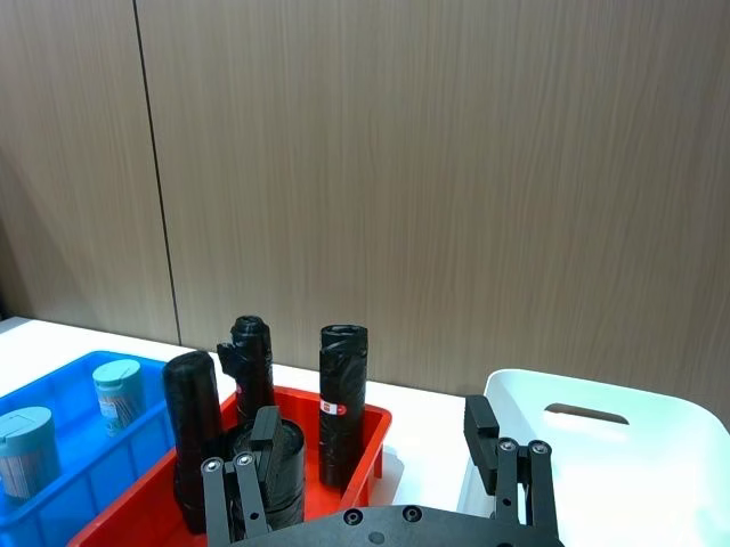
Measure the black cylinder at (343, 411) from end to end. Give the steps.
Physical span ≈ 16.3 cm
Opposite edges: (343, 325), (343, 488)
Span in the image = 488 - 325 = 163 px
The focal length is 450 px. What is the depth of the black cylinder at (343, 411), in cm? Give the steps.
Distance from the camera = focal length · physical span / span in the image = 450 · 16.3 / 163 = 45.0 cm
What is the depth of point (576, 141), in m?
0.482
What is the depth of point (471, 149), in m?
0.519
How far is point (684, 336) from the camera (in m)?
0.504
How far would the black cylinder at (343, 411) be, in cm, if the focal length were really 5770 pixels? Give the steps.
Distance from the camera = focal length · physical span / span in the image = 5770 · 16.3 / 163 = 577.0 cm
